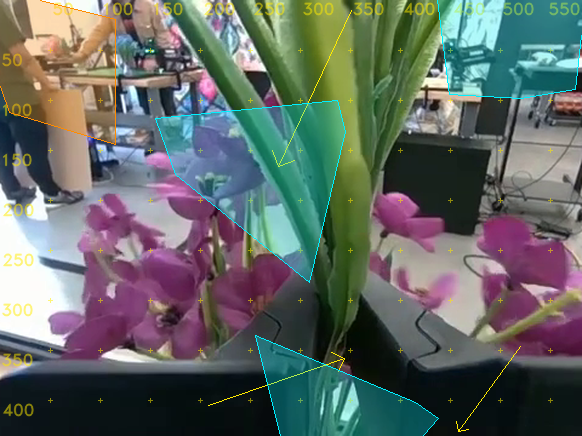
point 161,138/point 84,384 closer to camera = point 84,384
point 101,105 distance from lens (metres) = 3.45
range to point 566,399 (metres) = 0.03
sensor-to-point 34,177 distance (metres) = 2.93
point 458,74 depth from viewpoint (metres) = 2.58
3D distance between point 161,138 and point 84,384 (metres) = 3.44
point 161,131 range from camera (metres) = 3.24
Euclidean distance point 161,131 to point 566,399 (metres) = 3.46
